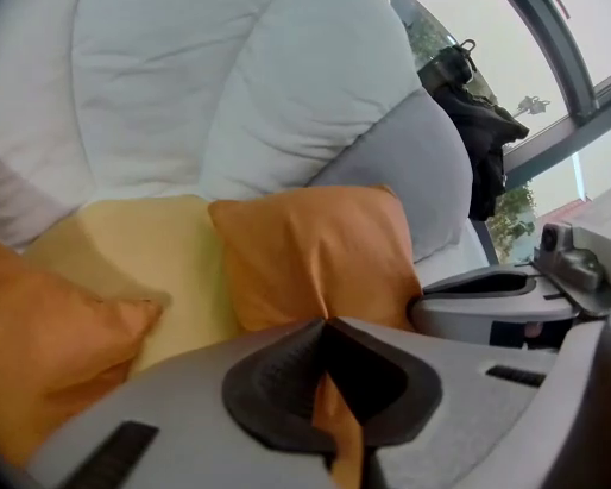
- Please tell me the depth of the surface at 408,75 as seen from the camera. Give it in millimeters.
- 159 mm.
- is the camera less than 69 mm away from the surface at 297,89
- No.
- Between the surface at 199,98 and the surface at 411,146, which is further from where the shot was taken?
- The surface at 411,146.
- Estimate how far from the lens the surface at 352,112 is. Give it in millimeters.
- 171 mm.
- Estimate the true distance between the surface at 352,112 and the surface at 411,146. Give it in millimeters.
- 87 mm.
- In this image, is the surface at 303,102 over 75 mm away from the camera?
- Yes.
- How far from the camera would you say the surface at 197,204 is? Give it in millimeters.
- 179 mm.
